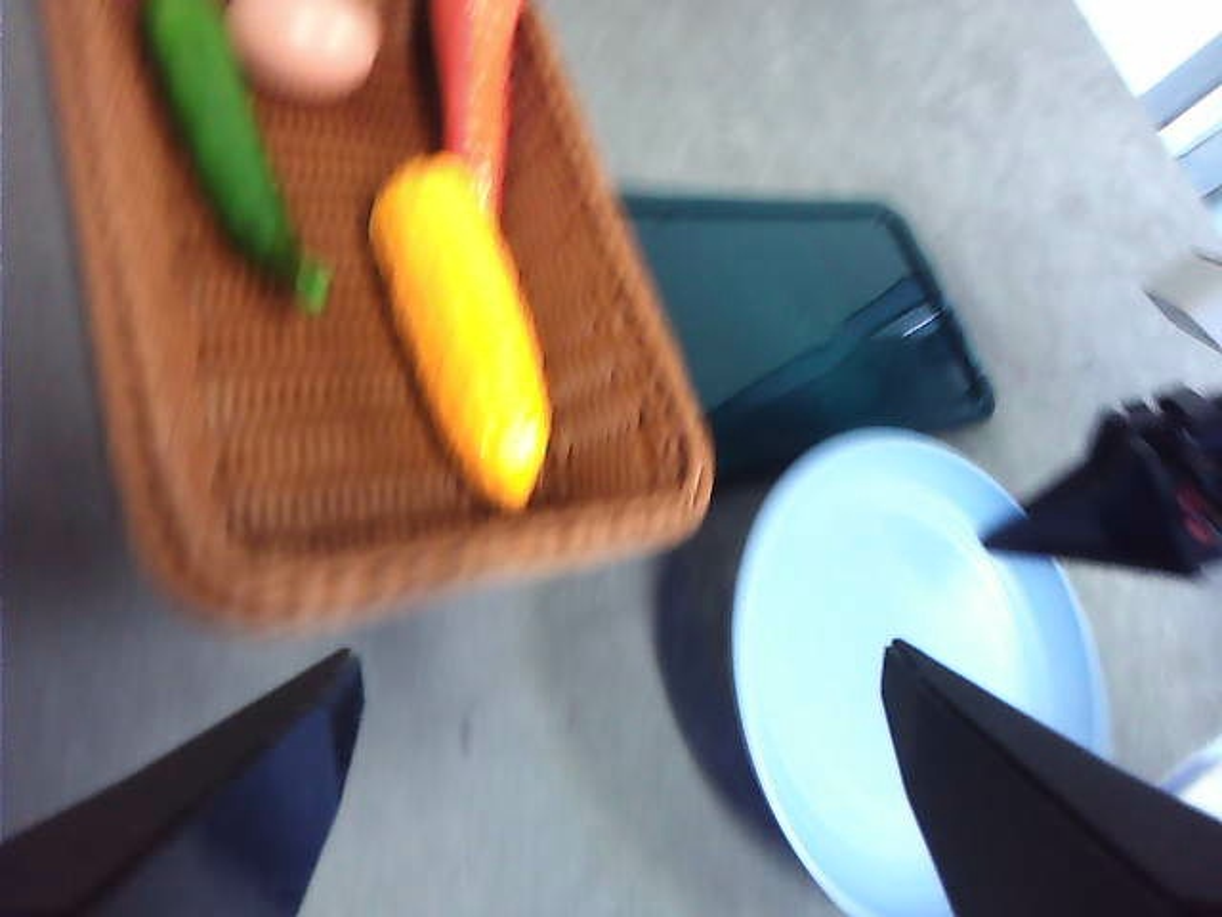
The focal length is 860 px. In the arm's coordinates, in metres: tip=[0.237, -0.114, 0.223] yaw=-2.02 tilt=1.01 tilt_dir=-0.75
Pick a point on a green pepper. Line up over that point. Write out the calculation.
Green pepper: at (220, 134)
Spot straight below the gripper: (354, 874)
Error right in the picture ≈ -0.100 m
Error up in the picture ≈ 0.237 m
Picture right, in the arm's axes = (cos(yaw), sin(yaw)) = (cos(-2.02), sin(-2.02)) = (-0.434, -0.901)
Picture up, in the arm's axes = (-sin(yaw), cos(yaw)) = (0.901, -0.434)
Move = error right × picture right + error up × picture up = -0.100 × (-0.434, -0.901) + 0.237 × (0.901, -0.434) = (0.257, -0.013) m
Target = tip + move = (0.237, -0.114) + (0.257, -0.013) = (0.494, -0.127) m
Distance to move = √(0.257² + (-0.013)²) = 0.257 m
Lined up already (within 0.02 m)? 0.257 ≥ 0.02, so no
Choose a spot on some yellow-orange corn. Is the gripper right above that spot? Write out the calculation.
Yellow-orange corn: at (463, 325)
Spot straight below the gripper: (354, 874)
Error right in the picture ≈ -0.003 m
Error up in the picture ≈ 0.178 m
Picture right, in the arm's axes = (cos(yaw), sin(yaw)) = (cos(-2.02), sin(-2.02)) = (-0.434, -0.901)
Picture up, in the arm's axes = (-sin(yaw), cos(yaw)) = (0.901, -0.434)
Move = error right × picture right + error up × picture up = -0.003 × (-0.434, -0.901) + 0.178 × (0.901, -0.434) = (0.162, -0.075) m
Target = tip + move = (0.237, -0.114) + (0.162, -0.075) = (0.399, -0.189) m
Distance to move = √(0.162² + (-0.075)²) = 0.179 m
Lined up (within 0.02 m)? 0.179 ≥ 0.02, so no
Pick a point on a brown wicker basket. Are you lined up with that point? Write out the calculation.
Brown wicker basket: at (403, 554)
Spot straight below the gripper: (354, 874)
Error right in the picture ≈ -0.012 m (measured in the arm's xy plane; from this camera angle, the point appears right of the landing spot)
Error up in the picture ≈ 0.080 m
Picture right, in the arm's axes = (cos(yaw), sin(yaw)) = (cos(-2.02), sin(-2.02)) = (-0.434, -0.901)
Picture up, in the arm's axes = (-sin(yaw), cos(yaw)) = (0.901, -0.434)
Move = error right × picture right + error up × picture up = -0.012 × (-0.434, -0.901) + 0.080 × (0.901, -0.434) = (0.077, -0.024) m
Target = tip + move = (0.237, -0.114) + (0.077, -0.024) = (0.314, -0.138) m
Distance to move = √(0.077² + (-0.024)²) = 0.081 m
Lined up (within 0.02 m)? 0.081 ≥ 0.02, so no
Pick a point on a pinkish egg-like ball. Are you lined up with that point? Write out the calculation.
Pinkish egg-like ball: at (308, 39)
Spot straight below the gripper: (354, 874)
Error right in the picture ≈ -0.082 m
Error up in the picture ≈ 0.291 m
Picture right, in the arm's axes = (cos(yaw), sin(yaw)) = (cos(-2.02), sin(-2.02)) = (-0.434, -0.901)
Picture up, in the arm's axes = (-sin(yaw), cos(yaw)) = (0.901, -0.434)
Move = error right × picture right + error up × picture up = -0.082 × (-0.434, -0.901) + 0.291 × (0.901, -0.434) = (0.298, -0.052) m
Target = tip + move = (0.237, -0.114) + (0.298, -0.052) = (0.535, -0.166) m
Distance to move = √(0.298² + (-0.052)²) = 0.303 m
Lined up (within 0.02 m)? 0.303 ≥ 0.02, so no
